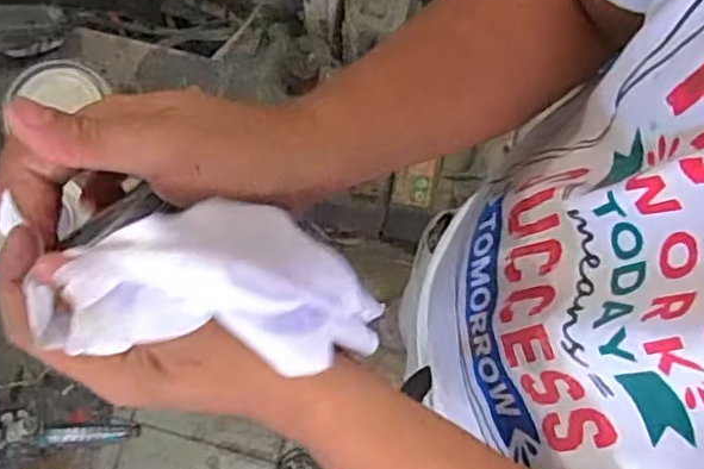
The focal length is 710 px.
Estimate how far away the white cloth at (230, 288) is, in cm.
26.7
